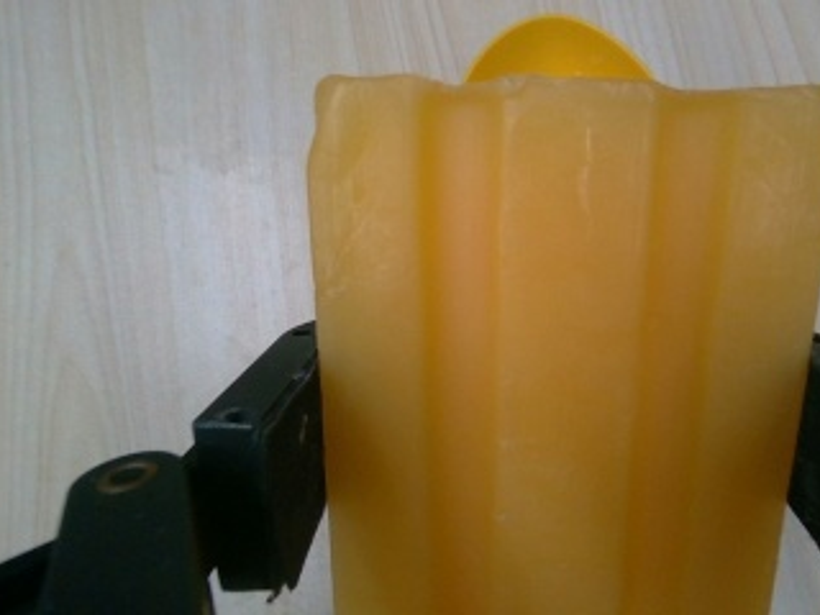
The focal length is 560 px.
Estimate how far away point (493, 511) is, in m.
0.076
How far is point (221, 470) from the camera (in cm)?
6.5
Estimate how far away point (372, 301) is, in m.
0.073
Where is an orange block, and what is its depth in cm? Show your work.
Location: (572, 347)
Edge pixels: (319, 343), (808, 343)
Size in pixels = 808 − 319 = 489 px
Real size ≈ 6.7 cm
Depth = focal length × real size / size in pixels = 560 × 6.7 / 489 = 7.7 cm
